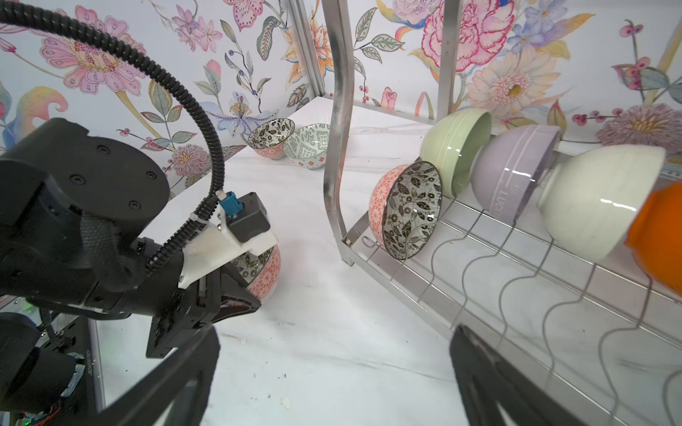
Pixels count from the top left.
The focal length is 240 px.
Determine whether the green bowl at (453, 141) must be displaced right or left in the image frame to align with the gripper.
left
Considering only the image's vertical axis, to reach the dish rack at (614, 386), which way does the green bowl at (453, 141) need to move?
down
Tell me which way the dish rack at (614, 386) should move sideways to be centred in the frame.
left
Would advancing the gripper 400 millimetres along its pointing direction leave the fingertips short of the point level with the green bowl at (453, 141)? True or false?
false
